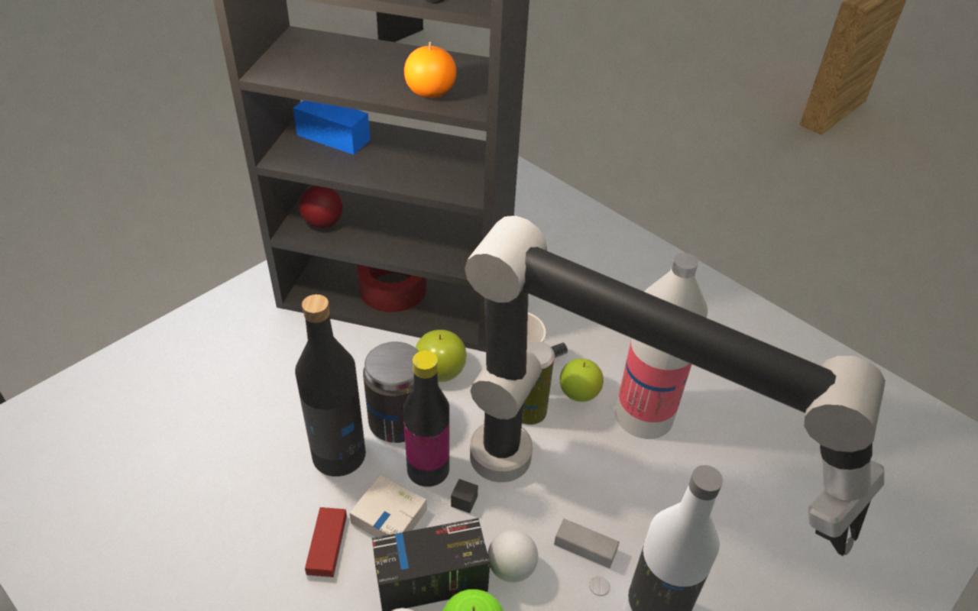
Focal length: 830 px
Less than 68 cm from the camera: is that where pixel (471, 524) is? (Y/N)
N.
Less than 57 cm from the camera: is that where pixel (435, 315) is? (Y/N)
N.
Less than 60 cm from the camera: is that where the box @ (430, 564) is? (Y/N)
N.
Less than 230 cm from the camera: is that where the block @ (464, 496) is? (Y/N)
Y.
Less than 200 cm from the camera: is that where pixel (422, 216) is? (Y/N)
Y.
